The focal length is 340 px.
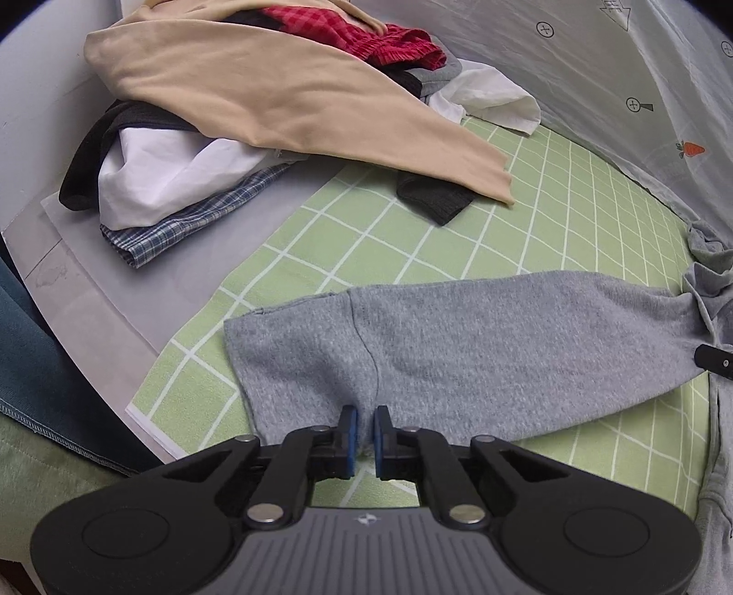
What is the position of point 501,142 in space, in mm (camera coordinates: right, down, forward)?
(170, -239, 353)

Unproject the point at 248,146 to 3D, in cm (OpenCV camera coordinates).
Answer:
(-9.4, -15.1, 23.5)

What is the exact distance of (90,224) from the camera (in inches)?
8.84

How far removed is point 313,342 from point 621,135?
0.620 metres

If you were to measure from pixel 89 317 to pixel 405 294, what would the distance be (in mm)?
222

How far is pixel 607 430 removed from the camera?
0.601 ft

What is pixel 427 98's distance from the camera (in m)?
0.312

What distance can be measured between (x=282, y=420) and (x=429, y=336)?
93 mm

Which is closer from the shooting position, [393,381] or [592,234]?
[393,381]

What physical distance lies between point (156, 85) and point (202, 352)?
23.6 cm

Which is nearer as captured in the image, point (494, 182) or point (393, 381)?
point (393, 381)

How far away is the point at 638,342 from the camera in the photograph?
0.658ft

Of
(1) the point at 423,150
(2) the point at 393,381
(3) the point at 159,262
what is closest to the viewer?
(2) the point at 393,381

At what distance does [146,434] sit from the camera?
0.157m

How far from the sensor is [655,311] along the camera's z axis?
8.31 inches

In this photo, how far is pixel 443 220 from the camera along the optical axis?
0.825 ft

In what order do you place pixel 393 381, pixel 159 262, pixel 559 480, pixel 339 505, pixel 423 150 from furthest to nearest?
pixel 423 150 > pixel 159 262 > pixel 393 381 > pixel 339 505 > pixel 559 480

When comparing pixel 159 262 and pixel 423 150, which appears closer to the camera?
pixel 159 262

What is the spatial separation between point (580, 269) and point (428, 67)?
0.889ft

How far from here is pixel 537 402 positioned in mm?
177

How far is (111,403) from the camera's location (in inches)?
6.37

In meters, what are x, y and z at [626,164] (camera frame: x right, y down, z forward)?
(0.450, -0.293, 0.404)

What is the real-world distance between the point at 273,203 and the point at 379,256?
0.098 metres
